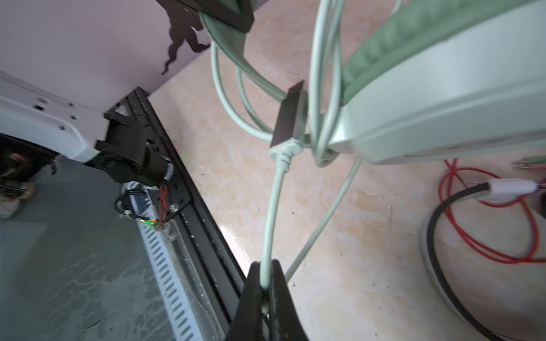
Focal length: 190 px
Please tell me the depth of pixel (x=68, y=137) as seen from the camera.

Approximately 24.3 centimeters

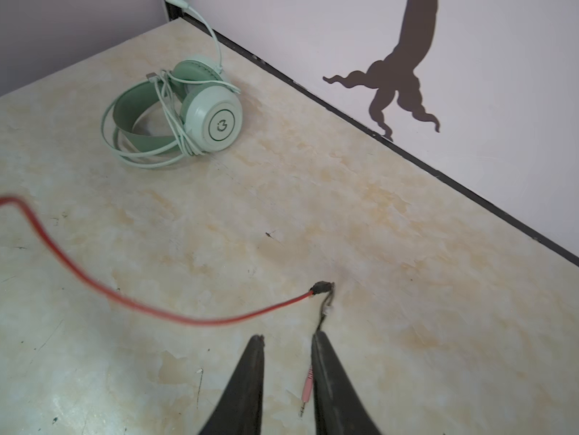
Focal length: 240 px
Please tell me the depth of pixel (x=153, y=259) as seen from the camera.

Approximately 33.7 centimeters

